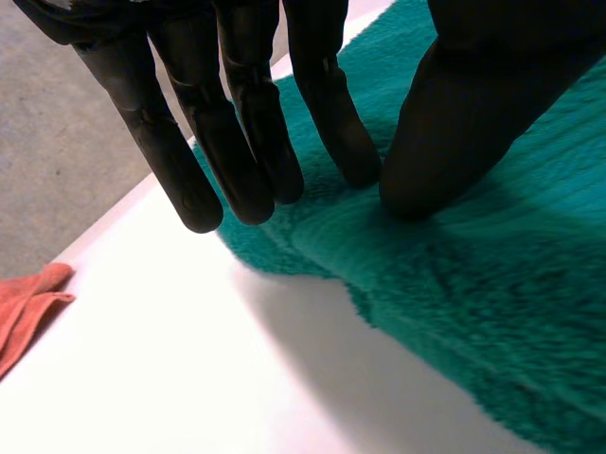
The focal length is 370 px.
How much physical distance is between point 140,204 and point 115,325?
0.253 m

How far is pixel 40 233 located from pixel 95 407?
0.530 meters

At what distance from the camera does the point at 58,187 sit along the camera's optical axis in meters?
0.634

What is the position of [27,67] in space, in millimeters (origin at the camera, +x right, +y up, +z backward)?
(-433, 256, -579)

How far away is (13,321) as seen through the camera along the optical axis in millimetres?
346

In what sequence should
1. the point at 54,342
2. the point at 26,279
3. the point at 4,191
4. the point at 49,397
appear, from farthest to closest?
the point at 4,191 > the point at 26,279 > the point at 54,342 > the point at 49,397

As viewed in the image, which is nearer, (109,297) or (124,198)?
(109,297)

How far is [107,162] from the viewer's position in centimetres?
66.1

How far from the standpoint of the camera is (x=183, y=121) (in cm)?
70.3

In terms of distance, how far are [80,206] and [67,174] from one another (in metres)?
0.059

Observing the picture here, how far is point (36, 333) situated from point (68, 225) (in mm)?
357

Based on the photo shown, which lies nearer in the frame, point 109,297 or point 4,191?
point 109,297

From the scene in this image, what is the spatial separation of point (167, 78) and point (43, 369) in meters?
0.539

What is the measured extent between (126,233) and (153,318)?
21.0 cm

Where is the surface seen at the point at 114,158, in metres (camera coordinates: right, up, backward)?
(-0.341, 0.129, -0.664)

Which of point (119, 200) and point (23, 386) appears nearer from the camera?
point (23, 386)

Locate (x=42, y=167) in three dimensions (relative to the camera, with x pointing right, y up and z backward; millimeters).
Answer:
(-438, 105, -617)

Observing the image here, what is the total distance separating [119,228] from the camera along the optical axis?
18.87 inches

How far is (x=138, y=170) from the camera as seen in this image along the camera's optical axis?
688 mm

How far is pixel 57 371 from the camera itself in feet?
0.929

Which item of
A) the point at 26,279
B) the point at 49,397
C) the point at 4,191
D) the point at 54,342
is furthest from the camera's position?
the point at 4,191

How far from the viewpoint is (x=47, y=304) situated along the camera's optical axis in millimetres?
350

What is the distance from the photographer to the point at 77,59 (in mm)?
606
